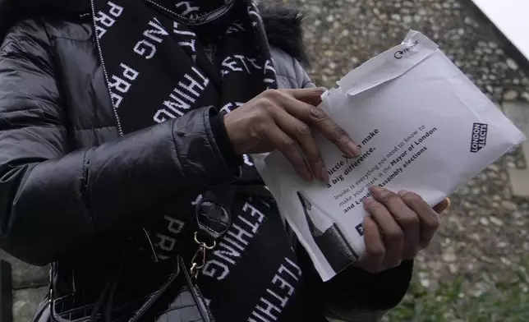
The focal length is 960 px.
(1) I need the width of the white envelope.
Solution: 0.147 metres
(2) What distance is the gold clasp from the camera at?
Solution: 0.975 metres
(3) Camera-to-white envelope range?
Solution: 0.920 metres
